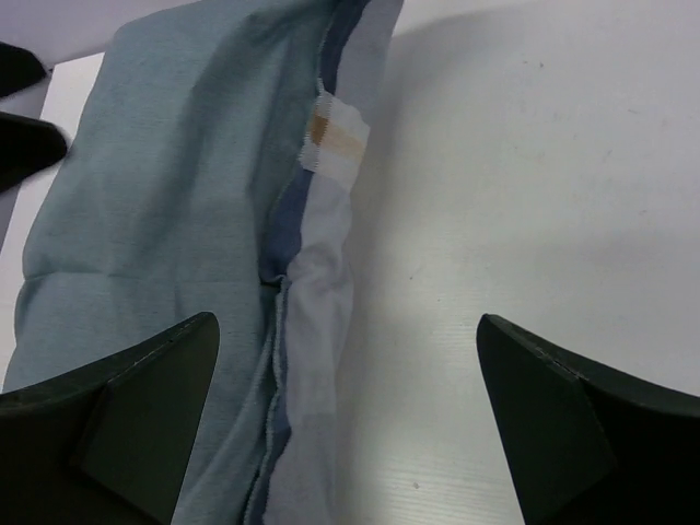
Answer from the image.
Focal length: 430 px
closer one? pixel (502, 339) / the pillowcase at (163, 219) pixel (502, 339)
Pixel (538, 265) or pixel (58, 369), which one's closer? pixel (58, 369)
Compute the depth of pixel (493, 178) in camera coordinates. 43.0 centimeters
